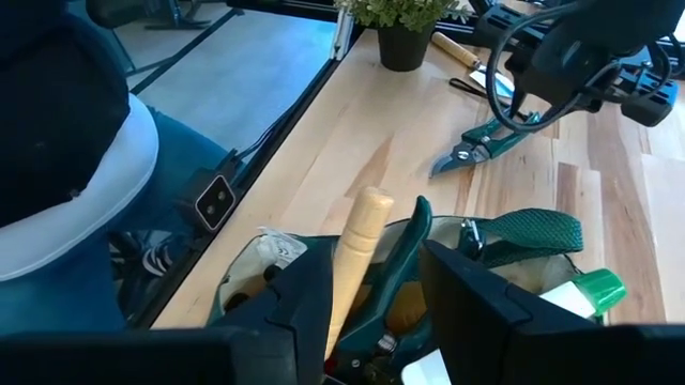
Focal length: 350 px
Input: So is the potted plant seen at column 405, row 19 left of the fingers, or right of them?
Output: Right.
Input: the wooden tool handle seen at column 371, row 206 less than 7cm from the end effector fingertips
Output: Yes.
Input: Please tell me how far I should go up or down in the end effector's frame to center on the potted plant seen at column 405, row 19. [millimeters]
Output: Up by 102mm.
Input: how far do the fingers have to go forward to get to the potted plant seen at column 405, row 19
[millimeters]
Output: Roughly 345mm.
